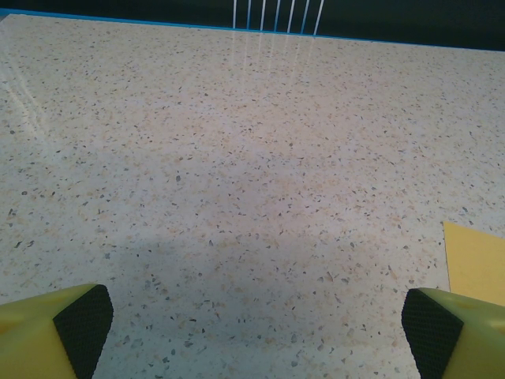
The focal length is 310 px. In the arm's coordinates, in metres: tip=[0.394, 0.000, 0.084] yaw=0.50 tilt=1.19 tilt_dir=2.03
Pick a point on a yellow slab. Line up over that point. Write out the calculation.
Yellow slab: pixel (476, 253)
Spot straight below the gripper: (240, 359)
Error right in the picture ≈ 0.154 m
Error up in the picture ≈ 0.067 m
Picture right, in the arm's axes = (cos(yaw), sin(yaw)) = (cos(0.50), sin(0.50)) = (0.878, 0.479)
Picture up, in the arm's axes = (-sin(yaw), cos(yaw)) = (-0.479, 0.878)
Move = error right × picture right + error up × picture up = 0.154 × (0.878, 0.479) + 0.067 × (-0.479, 0.878) = (0.103, 0.133) m
Goal = tip + move = (0.394, 0.000) + (0.103, 0.133) = (0.497, 0.133) m
Distance to move = √(0.103² + 0.133²) = 0.168 m
Lined up before the move (within 0.02 m)? 0.168 ≥ 0.02, so no
